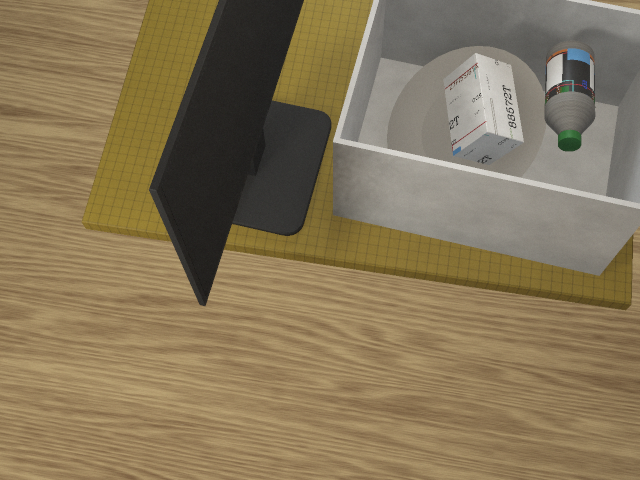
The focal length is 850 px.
From the camera, how far is the box near (482,110)?
[a] 94.6 inches
[b] 65.0 inches
[c] 137.6 inches
[d] 44.7 inches
[d] 44.7 inches
How far does the bottle near (570,92) lie from the point of view of this shot?
[a] 11.6 inches
[b] 22.7 inches
[c] 87.4 inches
[d] 44.5 inches
[d] 44.5 inches
camera to the monitor near (230,139) distance pls
[a] 26.2 inches
[b] 41.3 inches
[b] 41.3 inches
Is the surface at (188,182) nearer to the camera than the surface at (576,314), or the other way round?
[a] the surface at (188,182)
[b] the surface at (576,314)
[a] the surface at (188,182)
Kindly provide the distance between the monitor near (230,139) and the box near (482,110).
[a] 13.4 inches
[b] 3.3 inches
[c] 8.4 inches
[d] 5.3 inches
[a] 13.4 inches
